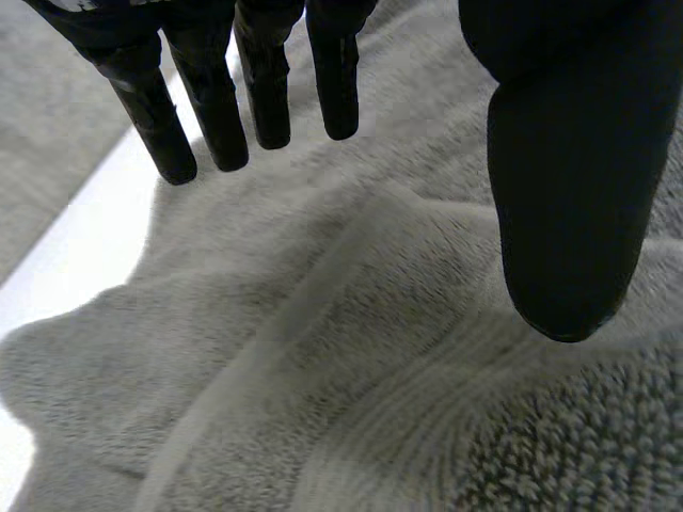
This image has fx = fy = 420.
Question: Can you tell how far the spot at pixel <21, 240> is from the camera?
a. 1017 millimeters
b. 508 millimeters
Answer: b

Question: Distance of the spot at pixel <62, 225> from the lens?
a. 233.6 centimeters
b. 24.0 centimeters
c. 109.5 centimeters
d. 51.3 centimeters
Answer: d

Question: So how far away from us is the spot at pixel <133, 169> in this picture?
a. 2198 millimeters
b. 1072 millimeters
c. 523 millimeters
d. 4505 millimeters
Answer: c

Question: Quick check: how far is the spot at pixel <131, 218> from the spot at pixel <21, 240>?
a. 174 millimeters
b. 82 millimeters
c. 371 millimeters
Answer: a

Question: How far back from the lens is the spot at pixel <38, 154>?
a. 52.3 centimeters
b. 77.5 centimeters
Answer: a

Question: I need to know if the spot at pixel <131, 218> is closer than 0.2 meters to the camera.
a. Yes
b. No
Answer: b

